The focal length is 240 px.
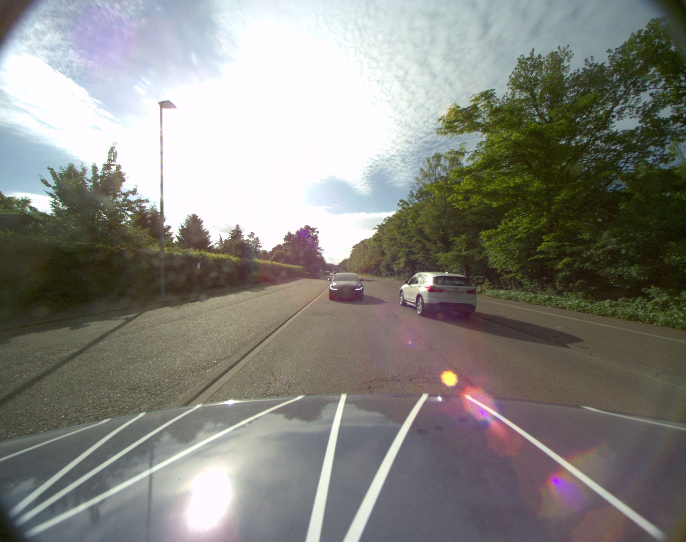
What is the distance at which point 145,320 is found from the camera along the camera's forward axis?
715cm

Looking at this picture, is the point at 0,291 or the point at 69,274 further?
the point at 69,274

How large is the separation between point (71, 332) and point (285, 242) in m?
67.6

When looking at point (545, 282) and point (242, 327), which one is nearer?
point (242, 327)

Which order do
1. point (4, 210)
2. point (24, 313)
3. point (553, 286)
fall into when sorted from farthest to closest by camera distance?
point (4, 210), point (553, 286), point (24, 313)

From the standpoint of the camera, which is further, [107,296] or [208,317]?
[107,296]

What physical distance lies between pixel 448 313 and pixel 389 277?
42.0 m

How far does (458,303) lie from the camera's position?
6503 millimetres

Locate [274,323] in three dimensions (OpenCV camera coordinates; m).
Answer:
(-2.17, 1.54, 7.49)

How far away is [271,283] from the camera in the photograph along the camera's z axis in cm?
2491

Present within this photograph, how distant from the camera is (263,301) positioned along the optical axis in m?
12.4

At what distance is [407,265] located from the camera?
39528 millimetres

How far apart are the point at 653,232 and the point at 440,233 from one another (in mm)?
20907

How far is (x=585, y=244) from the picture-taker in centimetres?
1185

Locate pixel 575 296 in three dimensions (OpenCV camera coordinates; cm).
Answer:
(958, 94, 999)

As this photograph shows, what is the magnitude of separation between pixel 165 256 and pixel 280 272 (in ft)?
68.7

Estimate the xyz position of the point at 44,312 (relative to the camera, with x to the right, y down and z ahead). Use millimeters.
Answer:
(-8844, 1159, 7111)

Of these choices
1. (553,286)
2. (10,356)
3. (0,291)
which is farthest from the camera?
(553,286)

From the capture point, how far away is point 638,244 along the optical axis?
8.76 meters

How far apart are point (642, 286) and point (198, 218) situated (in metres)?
60.3

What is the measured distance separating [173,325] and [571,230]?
17504mm

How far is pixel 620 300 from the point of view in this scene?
371 inches

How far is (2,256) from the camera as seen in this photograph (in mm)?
6197
